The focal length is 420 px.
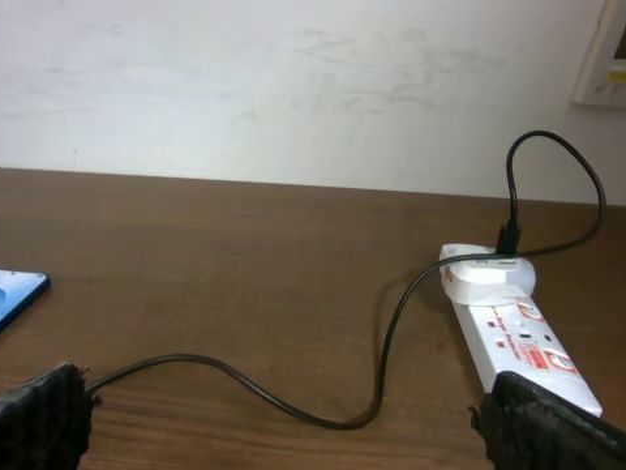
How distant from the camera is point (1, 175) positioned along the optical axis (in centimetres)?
59.1

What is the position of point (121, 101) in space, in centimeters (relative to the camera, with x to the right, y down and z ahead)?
(-26.5, -18.5, 57.0)

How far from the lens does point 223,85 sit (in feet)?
1.836

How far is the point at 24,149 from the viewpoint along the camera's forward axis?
0.604 m

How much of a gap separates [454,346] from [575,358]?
9.7 centimetres

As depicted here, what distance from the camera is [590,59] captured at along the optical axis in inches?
21.11

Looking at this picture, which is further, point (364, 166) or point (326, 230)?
point (364, 166)

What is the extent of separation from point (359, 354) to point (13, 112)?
1.931 ft

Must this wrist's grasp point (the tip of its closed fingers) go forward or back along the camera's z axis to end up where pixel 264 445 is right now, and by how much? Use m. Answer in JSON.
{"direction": "forward", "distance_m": 0.168}

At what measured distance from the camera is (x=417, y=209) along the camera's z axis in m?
0.580

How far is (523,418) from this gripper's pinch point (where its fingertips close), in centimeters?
4.7

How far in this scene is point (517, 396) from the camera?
3.38 inches

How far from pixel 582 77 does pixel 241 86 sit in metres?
0.435

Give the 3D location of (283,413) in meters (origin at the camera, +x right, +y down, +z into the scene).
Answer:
(-0.020, 0.120, 0.284)

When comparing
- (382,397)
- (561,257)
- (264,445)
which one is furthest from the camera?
(561,257)

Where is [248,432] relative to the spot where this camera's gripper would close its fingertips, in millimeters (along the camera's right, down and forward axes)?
(-36, 92, 175)

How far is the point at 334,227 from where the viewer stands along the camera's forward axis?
519 mm

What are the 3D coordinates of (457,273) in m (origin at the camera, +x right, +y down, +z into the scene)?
(0.119, 0.032, 0.357)

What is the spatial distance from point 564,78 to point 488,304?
370mm

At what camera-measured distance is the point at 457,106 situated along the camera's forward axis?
0.572 meters

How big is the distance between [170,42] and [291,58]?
15.8 centimetres

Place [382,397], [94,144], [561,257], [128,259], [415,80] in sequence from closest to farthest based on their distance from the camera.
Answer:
1. [382,397]
2. [128,259]
3. [561,257]
4. [415,80]
5. [94,144]

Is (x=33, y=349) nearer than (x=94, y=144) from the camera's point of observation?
Yes

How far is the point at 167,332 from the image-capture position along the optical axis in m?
0.341

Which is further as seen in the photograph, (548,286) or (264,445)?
(548,286)

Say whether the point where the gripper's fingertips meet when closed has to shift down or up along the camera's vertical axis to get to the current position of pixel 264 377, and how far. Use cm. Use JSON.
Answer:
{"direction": "down", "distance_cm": 7.0}

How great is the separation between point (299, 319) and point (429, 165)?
0.347 meters
